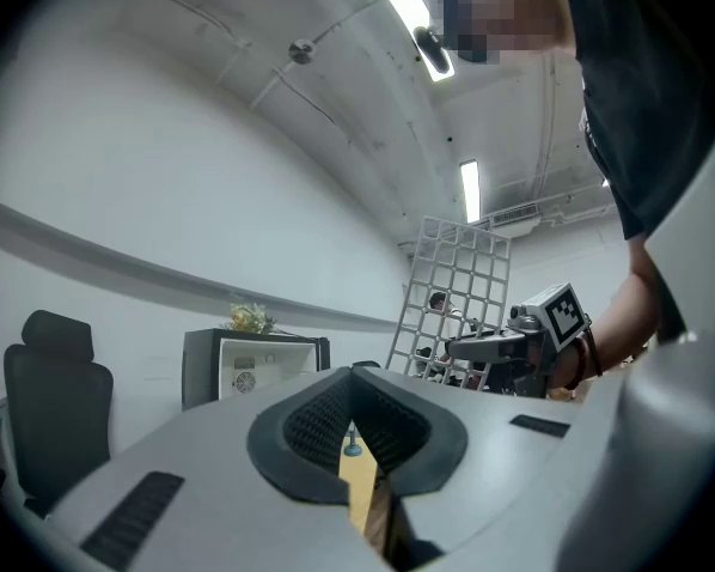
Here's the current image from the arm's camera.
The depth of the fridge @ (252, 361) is sixty centimetres.
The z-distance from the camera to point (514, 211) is two hundred thirty-four centimetres.
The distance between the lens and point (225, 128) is eighty-four centimetres.
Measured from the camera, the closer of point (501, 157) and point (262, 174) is point (262, 174).
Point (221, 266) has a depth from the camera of eighty centimetres.
